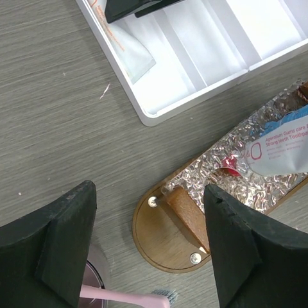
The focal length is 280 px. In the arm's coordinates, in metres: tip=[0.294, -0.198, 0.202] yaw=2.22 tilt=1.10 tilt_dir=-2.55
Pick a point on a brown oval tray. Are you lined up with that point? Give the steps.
Brown oval tray: pixel (169, 238)
Where the gripper would land, going straight down: (137, 204)
Offset right in the image ~ 0.036 m
Offset up in the image ~ -0.037 m
Image right, in the arm's axes = (cos(yaw), sin(yaw)) = (cos(2.22), sin(2.22)) = (-0.605, 0.797)
Image up, in the arm's axes = (-sin(yaw), cos(yaw)) = (-0.797, -0.605)
Move = offset right * image right + offset up * image up = 0.036 * (-0.605, 0.797) + (-0.037) * (-0.797, -0.605) = (0.008, 0.051) m
New position = tip + move = (0.294, -0.198) + (0.008, 0.051) = (0.302, -0.147) m
Distance to move = sqrt(0.008**2 + 0.051**2) = 0.052 m
Lined up (within 0.02 m)? 0.052 >= 0.02, so no
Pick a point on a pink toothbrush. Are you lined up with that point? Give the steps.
Pink toothbrush: pixel (127, 297)
Where the gripper would land, going straight down: (137, 204)
Offset right in the image ~ -0.009 m
Offset up in the image ~ -0.072 m
Image right, in the arm's axes = (cos(yaw), sin(yaw)) = (cos(2.22), sin(2.22)) = (-0.605, 0.797)
Image up, in the arm's axes = (-sin(yaw), cos(yaw)) = (-0.797, -0.605)
Move = offset right * image right + offset up * image up = -0.009 * (-0.605, 0.797) + (-0.072) * (-0.797, -0.605) = (0.063, 0.036) m
New position = tip + move = (0.294, -0.198) + (0.063, 0.036) = (0.357, -0.162) m
Distance to move = sqrt(0.063**2 + 0.036**2) = 0.073 m
Lined up (within 0.02 m)? 0.073 >= 0.02, so no
